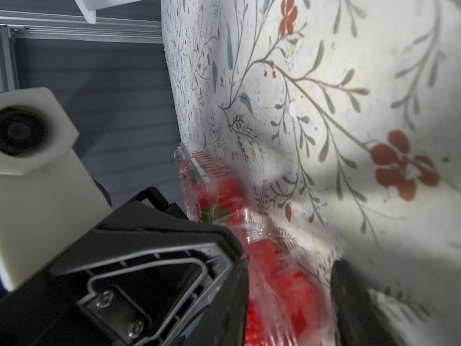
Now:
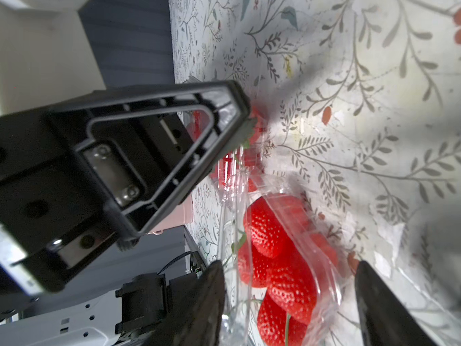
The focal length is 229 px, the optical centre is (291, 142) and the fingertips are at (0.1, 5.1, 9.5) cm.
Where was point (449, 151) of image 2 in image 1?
[393, 299]
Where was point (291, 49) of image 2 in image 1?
[252, 134]
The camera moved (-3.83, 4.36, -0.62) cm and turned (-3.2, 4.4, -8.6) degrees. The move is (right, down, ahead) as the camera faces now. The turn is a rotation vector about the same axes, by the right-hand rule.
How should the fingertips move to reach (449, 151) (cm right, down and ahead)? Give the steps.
In image 1: (393, 299)
Lens distortion: small
With the camera's turn undone = (393, 299) rotated by (3.2, -4.4, 8.6) degrees = (348, 288)
Parallax in y = 288 - 151 = 137 px
Pixels from centre = 288 - 142 = 146 px
Depth = (focal length · move down - pixels from centre · move ahead) / parallax = (229 · 4.36 - 146 · (-0.62)) / 137 = (998.44 - (-90.52)) / 137 = 1088.96 / 137 = 7.9 cm
Right of the camera = (x - centre x) · depth / focal length = (449 - 291) · 7.9 / 229 = 5.5 cm
Down from the camera = (y - centre y) · depth / focal length = (151 - 142) · 7.9 / 229 = 0.3 cm
From the fingertips = (right, down, depth) - fingertips = (5.5, 0.3, 7.9) - (0.1, 5.1, 9.5) = (5.4, -4.8, -1.6) cm
Is that point where the fingertips would close? no
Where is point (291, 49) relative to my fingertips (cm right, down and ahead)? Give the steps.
In image 1: (252, 134)
Lens distortion: small, but non-square pixels can throw off triangulation
Estimated depth ≈ 16.5 cm
Right of the camera ≈ 0.0 cm
Down from the camera ≈ -6.3 cm
From the fingertips = (right, down, depth) - fingertips = (0.0, -6.3, 16.5) - (0.1, 5.1, 9.5) = (-0.1, -11.4, 7.0) cm
Is that point where the fingertips would close? no
